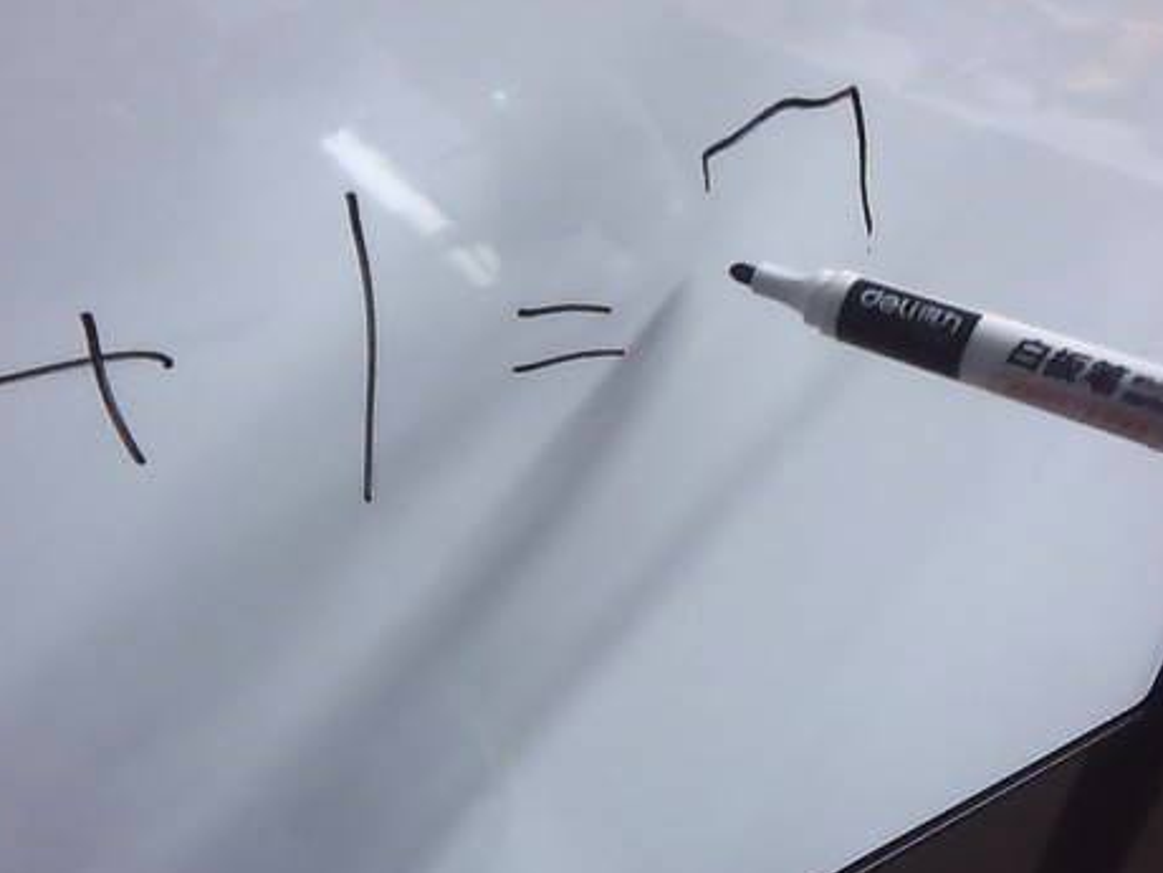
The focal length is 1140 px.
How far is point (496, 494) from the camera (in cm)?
27.7
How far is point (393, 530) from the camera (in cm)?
26.5
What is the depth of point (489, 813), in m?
0.35
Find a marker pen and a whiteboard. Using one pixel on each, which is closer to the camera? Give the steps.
Marker pen: pixel (1123, 396), depth ≈ 21.9 cm
Whiteboard: pixel (678, 618), depth ≈ 34.5 cm
Compare the depths: 21.9 < 34.5
Answer: marker pen
